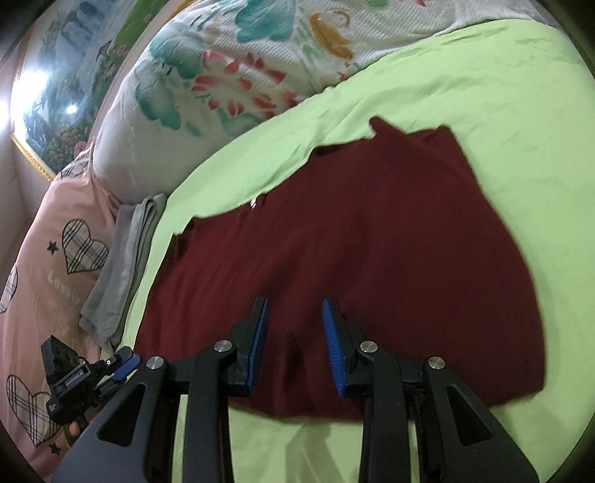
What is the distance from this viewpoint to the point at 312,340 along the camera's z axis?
13.6 cm

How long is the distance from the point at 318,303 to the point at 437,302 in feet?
0.248

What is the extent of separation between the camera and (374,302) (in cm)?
12.4

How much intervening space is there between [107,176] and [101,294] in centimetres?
40.5

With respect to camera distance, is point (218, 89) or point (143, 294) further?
point (143, 294)

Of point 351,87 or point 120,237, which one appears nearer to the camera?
point 351,87

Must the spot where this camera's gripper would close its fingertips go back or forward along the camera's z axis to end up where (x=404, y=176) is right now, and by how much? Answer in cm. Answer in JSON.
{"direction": "forward", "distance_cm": 3.1}

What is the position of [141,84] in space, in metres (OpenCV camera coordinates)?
(-0.369, -0.386, 0.354)

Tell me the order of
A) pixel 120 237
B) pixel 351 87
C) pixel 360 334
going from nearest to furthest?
pixel 360 334 → pixel 351 87 → pixel 120 237

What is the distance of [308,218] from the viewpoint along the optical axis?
203mm

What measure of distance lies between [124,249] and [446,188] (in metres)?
0.777

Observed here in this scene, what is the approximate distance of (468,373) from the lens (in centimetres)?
7.2

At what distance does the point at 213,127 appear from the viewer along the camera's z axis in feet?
1.541

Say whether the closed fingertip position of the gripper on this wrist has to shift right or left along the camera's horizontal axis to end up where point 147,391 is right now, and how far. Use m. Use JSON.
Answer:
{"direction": "left", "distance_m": 0.049}

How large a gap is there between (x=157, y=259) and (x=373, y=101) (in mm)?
548

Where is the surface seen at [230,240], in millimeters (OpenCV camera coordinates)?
(-79, -4, 273)

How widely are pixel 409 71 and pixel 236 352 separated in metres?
0.399

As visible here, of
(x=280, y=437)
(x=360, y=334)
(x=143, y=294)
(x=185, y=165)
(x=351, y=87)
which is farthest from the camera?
(x=185, y=165)

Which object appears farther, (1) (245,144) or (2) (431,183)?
(1) (245,144)

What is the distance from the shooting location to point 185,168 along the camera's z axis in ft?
1.834

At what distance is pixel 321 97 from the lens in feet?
1.220

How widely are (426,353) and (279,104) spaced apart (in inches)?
19.69

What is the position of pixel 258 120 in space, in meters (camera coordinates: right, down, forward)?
(-0.081, -0.280, 0.461)

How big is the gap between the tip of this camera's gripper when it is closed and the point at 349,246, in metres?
0.057

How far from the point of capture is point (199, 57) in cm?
32.5

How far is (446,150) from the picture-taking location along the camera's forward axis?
0.483 feet

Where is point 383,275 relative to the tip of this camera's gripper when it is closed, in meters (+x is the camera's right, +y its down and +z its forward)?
(0.053, -0.017, 0.000)
